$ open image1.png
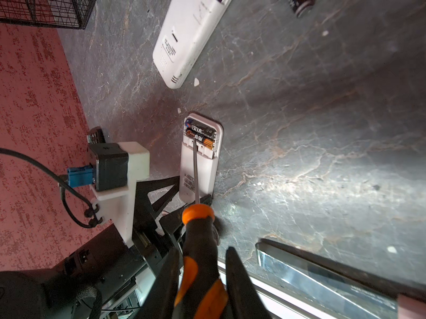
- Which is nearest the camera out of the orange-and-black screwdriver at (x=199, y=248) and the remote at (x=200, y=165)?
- The orange-and-black screwdriver.
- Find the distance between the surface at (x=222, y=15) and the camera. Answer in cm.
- 16.4 centimeters.
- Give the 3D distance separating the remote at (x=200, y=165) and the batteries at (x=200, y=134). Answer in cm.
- 3.7 centimeters.
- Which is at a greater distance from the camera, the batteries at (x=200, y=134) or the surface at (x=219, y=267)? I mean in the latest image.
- The surface at (x=219, y=267).
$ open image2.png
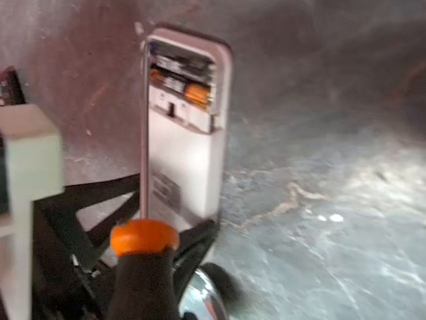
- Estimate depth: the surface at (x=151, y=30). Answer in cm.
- 17.9 centimeters.
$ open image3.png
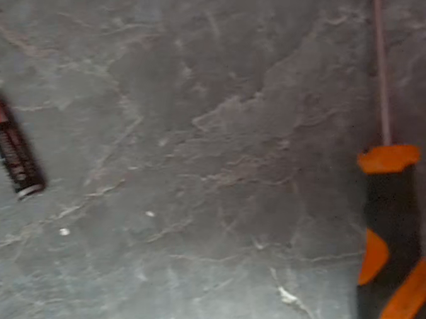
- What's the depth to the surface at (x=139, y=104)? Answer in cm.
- 17.1 centimeters.
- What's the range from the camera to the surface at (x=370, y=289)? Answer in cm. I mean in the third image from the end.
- 15.2 centimeters.
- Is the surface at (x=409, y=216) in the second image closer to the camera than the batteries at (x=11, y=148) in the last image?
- Yes.
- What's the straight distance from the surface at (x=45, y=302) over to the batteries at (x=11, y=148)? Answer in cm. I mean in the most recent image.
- 6.3 centimeters.
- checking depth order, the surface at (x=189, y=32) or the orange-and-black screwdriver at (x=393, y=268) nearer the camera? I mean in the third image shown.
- The orange-and-black screwdriver at (x=393, y=268).
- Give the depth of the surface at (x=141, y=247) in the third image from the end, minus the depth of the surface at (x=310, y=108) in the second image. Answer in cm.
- 3.3 centimeters.
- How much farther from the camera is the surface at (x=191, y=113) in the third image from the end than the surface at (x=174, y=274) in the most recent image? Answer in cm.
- 5.5 centimeters.
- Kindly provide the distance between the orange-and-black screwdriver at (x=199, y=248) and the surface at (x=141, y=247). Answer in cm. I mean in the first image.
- 11.0 centimeters.
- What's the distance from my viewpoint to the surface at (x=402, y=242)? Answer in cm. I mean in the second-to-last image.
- 12.9 centimeters.
